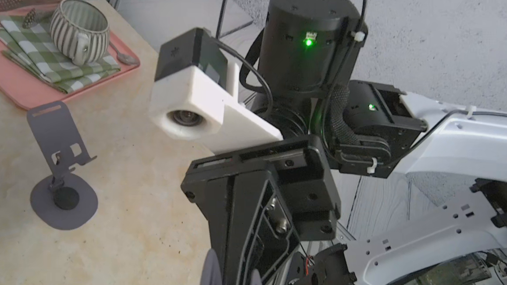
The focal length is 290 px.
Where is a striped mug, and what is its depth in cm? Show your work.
Position in the image: (80, 23)
Edge pixels: (62, 53), (98, 9)
Size in the image = √((98 − 62)² + (53 − 9)²) = 57 px
Actual size ≈ 10.7 cm
Depth = focal length × actual size / size in the image = 290 × 10.7 / 57 = 54.4 cm
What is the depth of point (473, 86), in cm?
54.9
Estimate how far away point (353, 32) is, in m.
0.193
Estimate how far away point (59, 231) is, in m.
0.392
